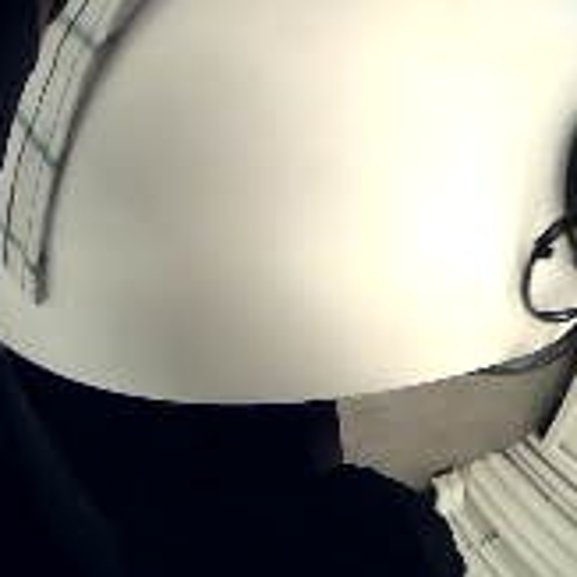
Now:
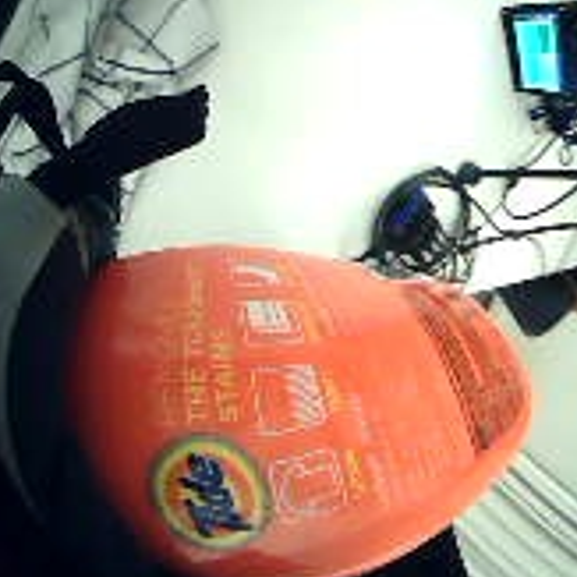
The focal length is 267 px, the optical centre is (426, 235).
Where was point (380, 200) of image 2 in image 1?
[567, 116]
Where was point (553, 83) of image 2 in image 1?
out of view
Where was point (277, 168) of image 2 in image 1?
[400, 15]
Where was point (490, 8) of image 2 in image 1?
out of view
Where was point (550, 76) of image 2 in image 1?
out of view
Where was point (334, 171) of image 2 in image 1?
[499, 47]
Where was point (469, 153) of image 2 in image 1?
out of view
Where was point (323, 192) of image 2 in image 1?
[485, 80]
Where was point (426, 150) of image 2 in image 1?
out of view
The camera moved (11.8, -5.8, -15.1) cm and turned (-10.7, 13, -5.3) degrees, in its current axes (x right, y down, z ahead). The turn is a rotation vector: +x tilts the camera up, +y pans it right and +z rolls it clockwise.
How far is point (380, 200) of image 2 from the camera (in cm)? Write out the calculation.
In image 1: (567, 116)
Lens distortion: too large to triangulate
Depth ~ 30.6 cm
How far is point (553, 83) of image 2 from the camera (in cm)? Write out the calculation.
In image 1: out of view, so can't triangulate
Depth ~ 31.0 cm
